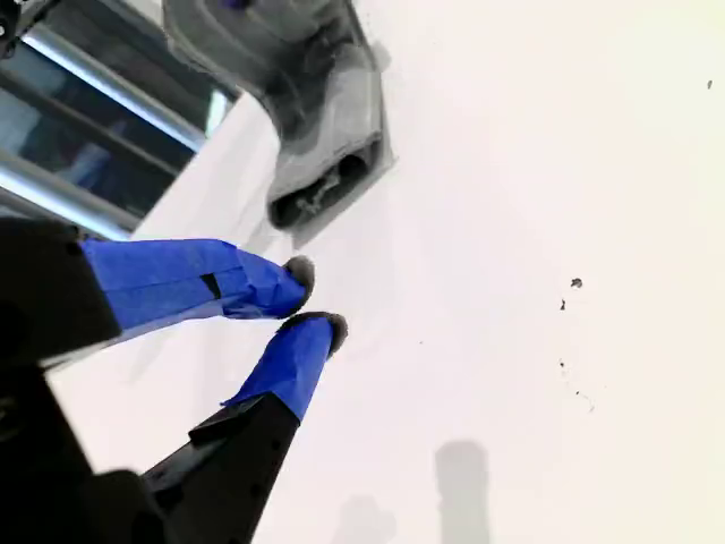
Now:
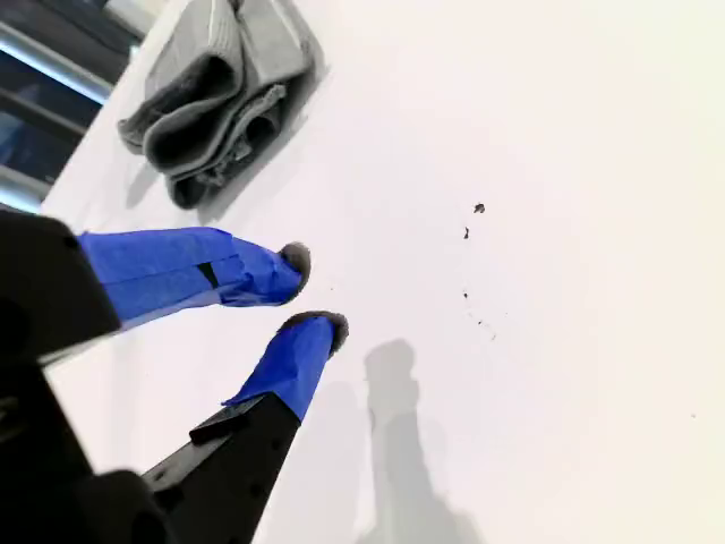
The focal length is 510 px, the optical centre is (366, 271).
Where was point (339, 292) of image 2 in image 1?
[431, 348]
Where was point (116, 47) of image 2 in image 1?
[199, 92]
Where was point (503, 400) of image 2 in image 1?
[600, 470]
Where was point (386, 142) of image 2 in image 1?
[482, 211]
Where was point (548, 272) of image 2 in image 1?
[648, 351]
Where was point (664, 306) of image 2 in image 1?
out of view
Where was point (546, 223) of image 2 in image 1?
[646, 305]
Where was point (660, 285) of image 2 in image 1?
out of view
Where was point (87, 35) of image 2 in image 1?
[177, 80]
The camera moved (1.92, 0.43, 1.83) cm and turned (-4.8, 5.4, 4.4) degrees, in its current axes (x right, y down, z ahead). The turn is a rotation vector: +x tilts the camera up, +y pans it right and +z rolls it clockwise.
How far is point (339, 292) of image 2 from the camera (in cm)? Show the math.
Same point in image 1: (431, 348)
Lens distortion: small
Corrected for the turn = (431, 348) rotated by (4.8, -5.4, -4.4) degrees = (386, 301)
Shift in x = 386 - 339 = 47 px
Pixels from centre = 386 - 366 = 20 px
Depth = (focal length * move right - pixels from centre * move ahead) / shift = (510 * 1.92 - 20 * 1.83) / 47 = (979.2 - 36.6) / 47 = 942.6 / 47 = 20.1 cm
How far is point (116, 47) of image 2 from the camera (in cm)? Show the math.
Same point in image 1: (199, 92)
Lens distortion: small
Corrected for the turn = (199, 92) rotated by (4.8, -5.4, -4.4) degrees = (121, 51)
Shift in x = 121 - 116 = 5 px, too small to triangulate
Estimated depth ≈ 201.6 cm
